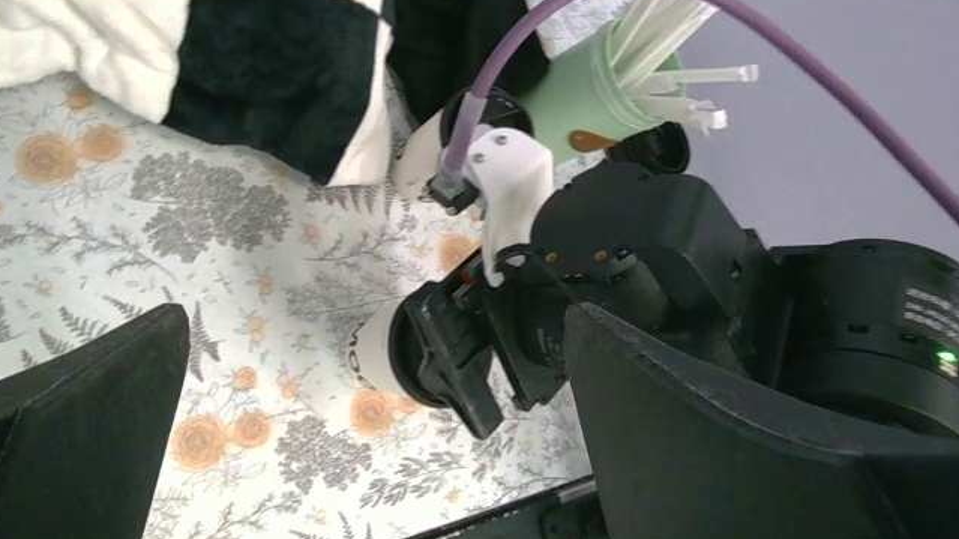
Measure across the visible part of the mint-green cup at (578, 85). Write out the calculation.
Real size: about 8.8 cm
Edge pixels: (563, 52), (602, 135)
Size in pixels = sqrt((602 - 563)^2 + (135 - 52)^2) = 92 px
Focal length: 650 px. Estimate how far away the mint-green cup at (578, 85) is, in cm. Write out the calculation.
Distance = focal length * real size / size in pixels = 650 * 8.8 / 92 = 62.2 cm
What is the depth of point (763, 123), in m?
0.818
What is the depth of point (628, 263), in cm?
23.6
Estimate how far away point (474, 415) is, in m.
0.366
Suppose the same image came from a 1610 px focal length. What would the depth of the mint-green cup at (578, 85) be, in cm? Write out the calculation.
Distance = focal length * real size / size in pixels = 1610 * 8.8 / 92 = 154.0 cm
